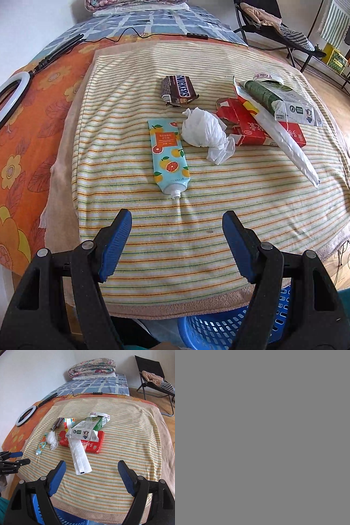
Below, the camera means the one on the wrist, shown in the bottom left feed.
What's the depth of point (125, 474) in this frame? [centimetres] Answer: 8.0 cm
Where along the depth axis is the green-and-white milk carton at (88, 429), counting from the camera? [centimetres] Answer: 20.6 cm
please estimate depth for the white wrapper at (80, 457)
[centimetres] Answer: 21.1 cm
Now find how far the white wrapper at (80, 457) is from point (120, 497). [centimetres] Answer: 15.0 cm
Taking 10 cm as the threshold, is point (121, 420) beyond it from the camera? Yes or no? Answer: yes
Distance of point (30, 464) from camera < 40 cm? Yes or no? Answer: yes
